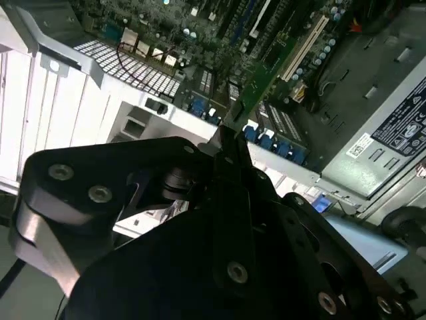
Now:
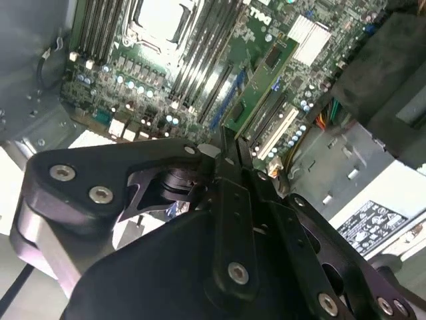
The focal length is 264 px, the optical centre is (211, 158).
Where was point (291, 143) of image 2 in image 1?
[319, 61]
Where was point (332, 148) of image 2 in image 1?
[370, 48]
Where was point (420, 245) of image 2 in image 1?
out of view
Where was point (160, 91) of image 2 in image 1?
[176, 0]
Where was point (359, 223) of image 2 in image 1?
[411, 110]
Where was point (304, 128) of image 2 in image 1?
[333, 42]
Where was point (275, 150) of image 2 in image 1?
[300, 71]
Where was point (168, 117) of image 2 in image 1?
[185, 30]
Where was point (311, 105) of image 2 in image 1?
[343, 11]
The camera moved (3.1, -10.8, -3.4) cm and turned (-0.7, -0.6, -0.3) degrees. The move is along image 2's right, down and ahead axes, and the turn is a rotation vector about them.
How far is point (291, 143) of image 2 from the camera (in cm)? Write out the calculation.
Same point in image 1: (319, 61)
Lens distortion: small
Without the rotation = (319, 61) rotated by (0.7, 0.6, 0.3) degrees = (323, 57)
Disparity in y = 57 − 143 = -86 px
Pixels from centre = 57 − 158 = -101 px
Depth = (focal length × move down − pixels from centre × move ahead) ÷ disparity = (264 × (-10.8) − (-101) × (-3.4)) ÷ (-86) = (-2851.2 − 343.4) ÷ (-86) = -3194.6 ÷ (-86) = 37.1 cm
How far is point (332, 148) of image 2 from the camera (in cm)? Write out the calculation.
Same point in image 1: (370, 48)
Lens distortion: small
Without the rotation = (370, 48) rotated by (0.7, 0.6, 0.3) degrees = (375, 44)
Disparity in y = 44 − 148 = -104 px
Pixels from centre = 44 − 158 = -114 px
Depth = (focal length × move down − pixels from centre × move ahead) ÷ disparity = (264 × (-10.8) − (-114) × (-3.4)) ÷ (-104) = (-2851.2 − 387.6) ÷ (-104) = -3238.8 ÷ (-104) = 31.1 cm
